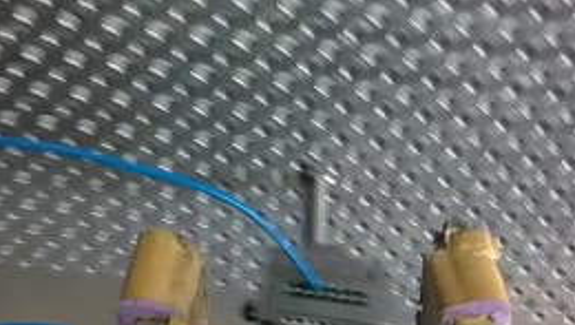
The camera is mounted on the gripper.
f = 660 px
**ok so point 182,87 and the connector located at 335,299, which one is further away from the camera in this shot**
Point 182,87.

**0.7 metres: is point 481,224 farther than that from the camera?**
No.

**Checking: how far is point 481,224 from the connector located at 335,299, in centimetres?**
About 16.4 centimetres.

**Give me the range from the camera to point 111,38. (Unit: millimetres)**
About 314 millimetres.

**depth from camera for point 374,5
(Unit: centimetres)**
About 29.5 centimetres.

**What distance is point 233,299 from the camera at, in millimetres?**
About 427 millimetres.

